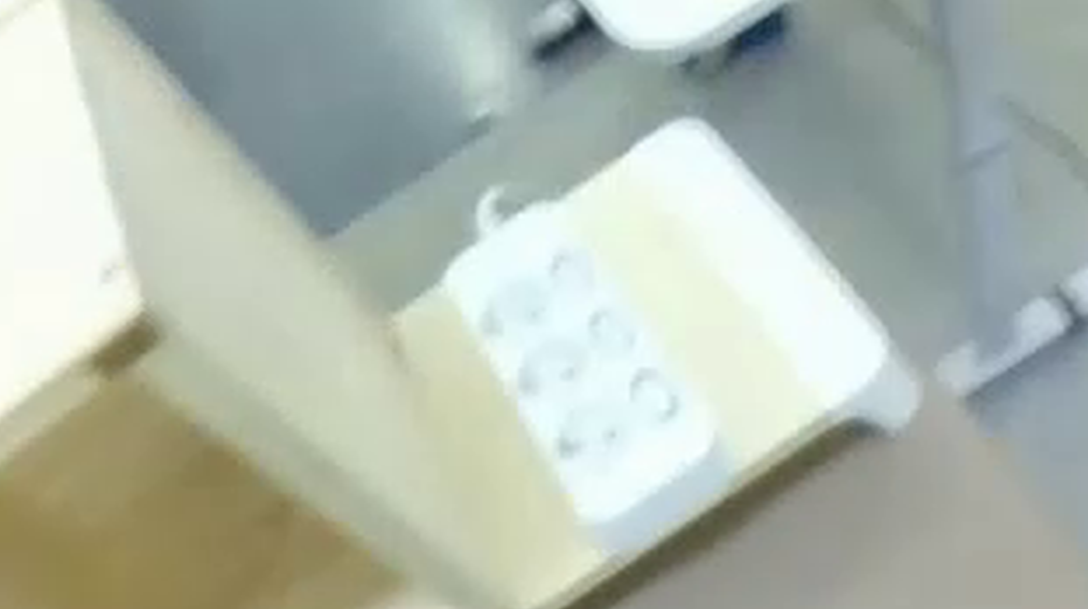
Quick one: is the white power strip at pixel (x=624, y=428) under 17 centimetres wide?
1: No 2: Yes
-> 2
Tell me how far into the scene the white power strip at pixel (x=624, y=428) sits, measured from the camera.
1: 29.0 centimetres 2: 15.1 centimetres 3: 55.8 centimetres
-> 3
